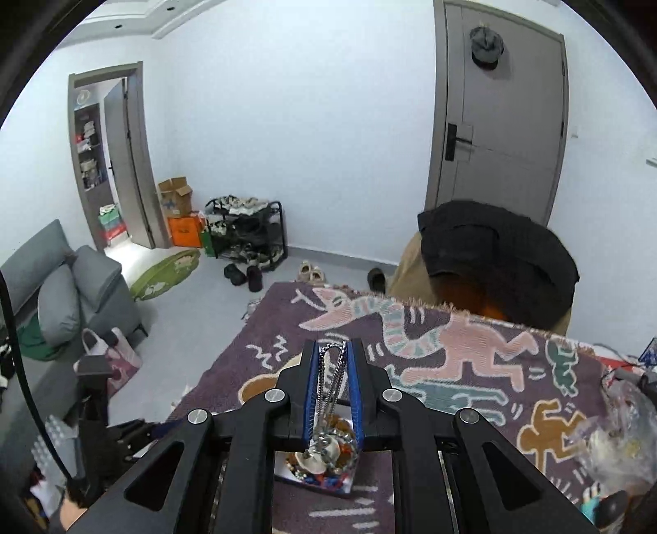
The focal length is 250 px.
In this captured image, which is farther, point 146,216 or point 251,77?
point 146,216

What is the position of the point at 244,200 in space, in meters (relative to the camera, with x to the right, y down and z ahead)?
(-0.651, -0.607, 1.724)

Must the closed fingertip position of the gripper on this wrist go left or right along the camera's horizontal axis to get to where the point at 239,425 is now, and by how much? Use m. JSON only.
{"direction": "left", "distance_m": 0.028}

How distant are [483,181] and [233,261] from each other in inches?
76.93

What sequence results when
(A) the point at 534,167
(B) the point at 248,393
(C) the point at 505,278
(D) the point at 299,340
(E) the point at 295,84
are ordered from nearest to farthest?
(B) the point at 248,393 < (D) the point at 299,340 < (C) the point at 505,278 < (A) the point at 534,167 < (E) the point at 295,84

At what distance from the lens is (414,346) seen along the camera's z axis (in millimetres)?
410

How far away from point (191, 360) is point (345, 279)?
1.17 metres

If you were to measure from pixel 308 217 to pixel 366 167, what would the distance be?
0.57m

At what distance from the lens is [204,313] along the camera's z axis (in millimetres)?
1524

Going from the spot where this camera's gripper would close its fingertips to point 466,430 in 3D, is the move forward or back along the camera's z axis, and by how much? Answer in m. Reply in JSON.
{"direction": "back", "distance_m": 0.073}

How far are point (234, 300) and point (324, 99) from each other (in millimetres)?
1453

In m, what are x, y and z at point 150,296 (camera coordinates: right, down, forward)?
(-1.458, 0.109, 1.645)

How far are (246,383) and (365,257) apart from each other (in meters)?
1.59

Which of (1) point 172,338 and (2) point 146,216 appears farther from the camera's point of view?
(2) point 146,216

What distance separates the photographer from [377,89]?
1156 millimetres

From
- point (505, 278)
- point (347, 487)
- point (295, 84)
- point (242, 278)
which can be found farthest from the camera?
point (242, 278)

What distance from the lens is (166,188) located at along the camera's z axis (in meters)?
1.95

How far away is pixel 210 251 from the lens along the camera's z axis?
2.07 meters

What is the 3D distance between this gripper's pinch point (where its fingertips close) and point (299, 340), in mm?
310

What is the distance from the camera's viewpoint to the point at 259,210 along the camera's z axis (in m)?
1.70

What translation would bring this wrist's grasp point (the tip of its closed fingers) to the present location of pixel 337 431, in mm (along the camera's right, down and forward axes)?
(5, 147, 144)

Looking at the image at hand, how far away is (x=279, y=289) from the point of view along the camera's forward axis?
1.674 feet

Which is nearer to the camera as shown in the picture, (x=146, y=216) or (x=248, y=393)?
(x=248, y=393)

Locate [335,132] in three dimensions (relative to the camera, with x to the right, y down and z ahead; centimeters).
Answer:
(1.7, -95.0, 139.5)

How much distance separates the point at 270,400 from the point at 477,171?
5.317ft

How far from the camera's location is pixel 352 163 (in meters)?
1.49

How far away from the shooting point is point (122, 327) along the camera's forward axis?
3.596 feet
